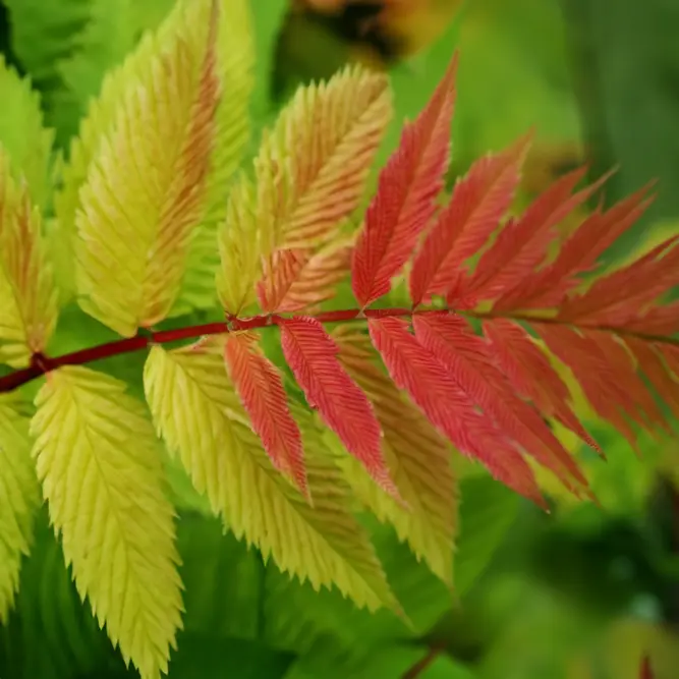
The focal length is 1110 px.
How long is the orange leaflet @ (404, 195) at its longest point? No need to be exact.
Answer: 0.05 m.
The pale yellow leaflet @ (255, 479) length?
[a] 0.10 m
[b] 0.04 m
[c] 0.06 m
Answer: [c]
Planning a pinch grasp: is the pale yellow leaflet @ (255, 479) narrower than the 0.01 m finger gap?
[a] Yes
[b] No
Answer: [b]
Give an estimate of the distance between the orange leaflet @ (404, 195) and the pale yellow leaflet @ (255, 479).
[a] 0.11 m
[b] 0.06 m
Answer: [b]
Determine the physical width of the orange leaflet @ (404, 195). No need to be exact.
Answer: 0.01 m.
